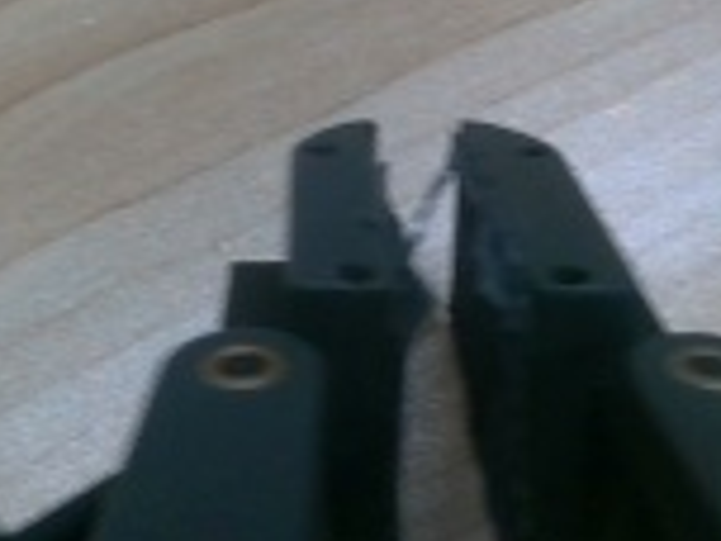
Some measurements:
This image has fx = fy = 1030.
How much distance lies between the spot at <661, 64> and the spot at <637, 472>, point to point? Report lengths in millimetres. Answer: They're about 73 mm apart.
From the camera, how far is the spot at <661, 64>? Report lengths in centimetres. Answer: 13.1 cm, roughly.
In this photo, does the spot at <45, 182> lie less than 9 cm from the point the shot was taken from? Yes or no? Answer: no
